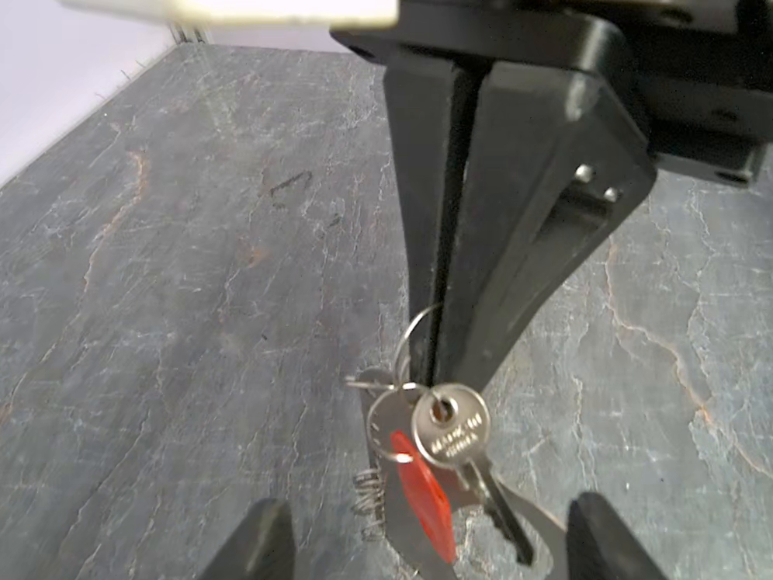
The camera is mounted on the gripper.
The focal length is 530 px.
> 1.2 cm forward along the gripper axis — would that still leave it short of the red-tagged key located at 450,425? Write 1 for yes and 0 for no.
1
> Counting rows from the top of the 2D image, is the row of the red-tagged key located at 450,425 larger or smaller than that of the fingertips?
smaller
